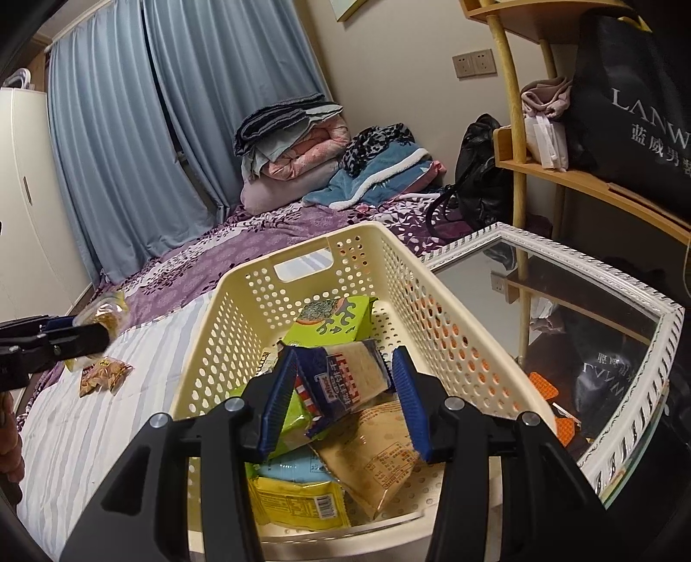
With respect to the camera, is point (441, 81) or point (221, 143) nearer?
point (441, 81)

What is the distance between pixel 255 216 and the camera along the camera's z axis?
1.299 metres

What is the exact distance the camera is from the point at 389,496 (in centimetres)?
10.8

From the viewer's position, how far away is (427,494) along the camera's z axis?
13.5 centimetres

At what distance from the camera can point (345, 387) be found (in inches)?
6.22

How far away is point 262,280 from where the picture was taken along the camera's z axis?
305 millimetres

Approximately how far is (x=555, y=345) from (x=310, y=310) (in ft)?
0.916

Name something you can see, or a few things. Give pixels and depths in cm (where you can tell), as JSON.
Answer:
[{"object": "black bag", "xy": [639, 94]}, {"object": "green pack", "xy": [333, 319], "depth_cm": 27.2}, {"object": "yellow pack", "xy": [297, 501], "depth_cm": 12.3}, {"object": "wooden shelf", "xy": [582, 182]}, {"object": "pale blue pack", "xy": [293, 468], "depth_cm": 14.4}, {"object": "tan pack", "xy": [380, 450], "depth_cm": 13.0}]

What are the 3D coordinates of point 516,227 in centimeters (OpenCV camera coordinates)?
(34.9, -11.7, 44.8)

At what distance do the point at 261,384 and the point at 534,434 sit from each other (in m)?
0.096

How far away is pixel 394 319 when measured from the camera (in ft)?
0.992

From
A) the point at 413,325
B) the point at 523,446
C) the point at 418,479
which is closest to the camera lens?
the point at 523,446

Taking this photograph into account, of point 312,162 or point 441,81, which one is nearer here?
point 441,81

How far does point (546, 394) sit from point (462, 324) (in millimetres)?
132

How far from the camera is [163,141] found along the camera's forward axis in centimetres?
105.2

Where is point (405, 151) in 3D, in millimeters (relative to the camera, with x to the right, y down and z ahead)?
(260, -564, 1006)

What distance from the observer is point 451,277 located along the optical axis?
0.376 meters

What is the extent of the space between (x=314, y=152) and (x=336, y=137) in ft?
0.438
